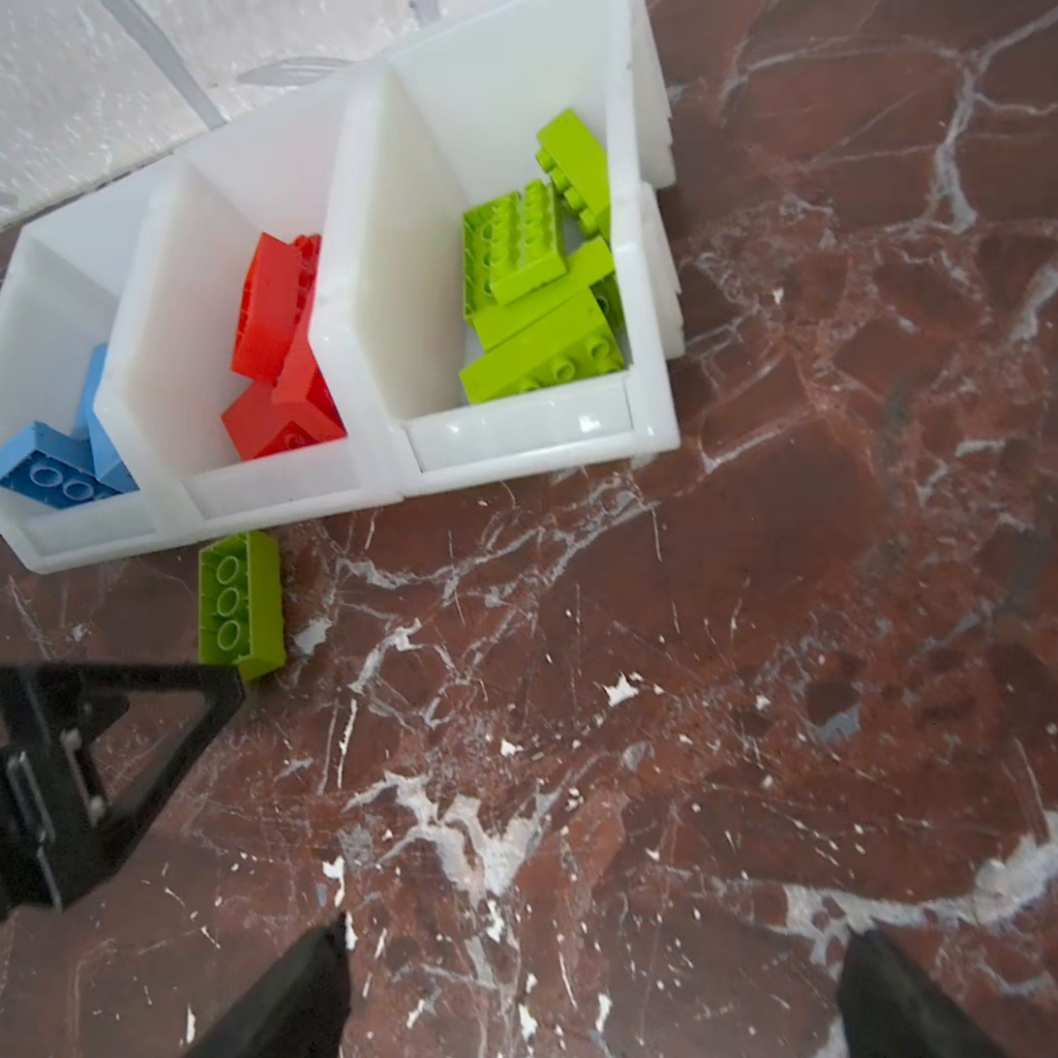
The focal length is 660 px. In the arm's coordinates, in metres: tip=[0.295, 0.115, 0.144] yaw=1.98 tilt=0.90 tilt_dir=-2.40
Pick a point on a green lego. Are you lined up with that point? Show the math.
Green lego: at (237, 590)
Spot straight below the gripper: (736, 899)
Error right in the image ≈ -0.219 m
Error up in the image ≈ 0.122 m
Image right, in the arm's axes = (cos(yaw), sin(yaw)) = (cos(1.98), sin(1.98)) = (-0.398, 0.917)
Image up, in the arm's axes = (-sin(yaw), cos(yaw)) = (-0.917, -0.398)
Move = error right * image right + error up * image up = -0.219 * (-0.398, 0.917) + 0.122 * (-0.917, -0.398) = (-0.025, -0.249) m
Goal = tip + move = (0.295, 0.115) + (-0.025, -0.249) = (0.270, -0.134) m
Distance to move = sqrt((-0.025)^2 + (-0.249)^2) = 0.250 m
Lined up (within 0.02 m)? 0.250 >= 0.02, so no
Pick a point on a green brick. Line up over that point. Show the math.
Green brick: at (573, 159)
Spot straight below the gripper: (736, 899)
Error right in the image ≈ -0.039 m
Error up in the image ≈ 0.282 m
Image right, in the arm's axes = (cos(yaw), sin(yaw)) = (cos(1.98), sin(1.98)) = (-0.398, 0.917)
Image up, in the arm's axes = (-sin(yaw), cos(yaw)) = (-0.917, -0.398)
Move = error right * image right + error up * image up = -0.039 * (-0.398, 0.917) + 0.282 * (-0.917, -0.398) = (-0.243, -0.148) m
Goal = tip + move = (0.295, 0.115) + (-0.243, -0.148) = (0.052, -0.033) m
Distance to move = sqrt((-0.243)^2 + (-0.148)^2) = 0.285 m
Lined up to begin with (within 0.02 m)? 0.285 >= 0.02, so no
